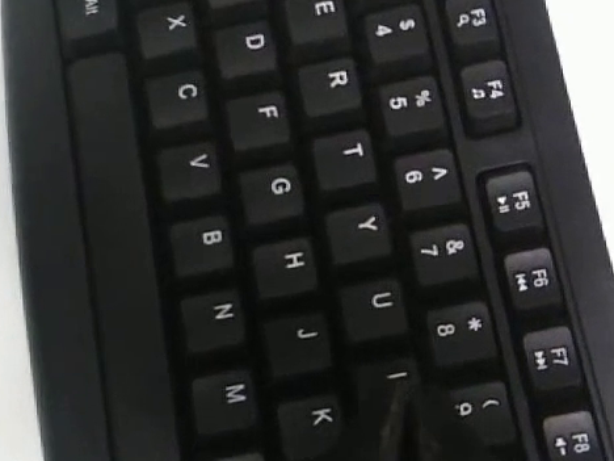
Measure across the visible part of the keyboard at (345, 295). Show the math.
True span ≈ 14.3 cm
Opposite edges: (28, 311), (613, 282)
Apparent span = √((613 - 28)² + (311 - 282)²) = 586 px
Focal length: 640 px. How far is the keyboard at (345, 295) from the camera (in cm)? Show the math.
Depth = focal length × true span / apparent span = 640 × 14.3 / 586 = 15.6 cm
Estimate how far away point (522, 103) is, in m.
0.16
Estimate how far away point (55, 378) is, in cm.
15.8
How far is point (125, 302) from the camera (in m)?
0.16
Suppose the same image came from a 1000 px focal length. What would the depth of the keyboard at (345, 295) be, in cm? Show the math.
Depth = focal length × true span / apparent span = 1000 × 14.3 / 586 = 24.4 cm
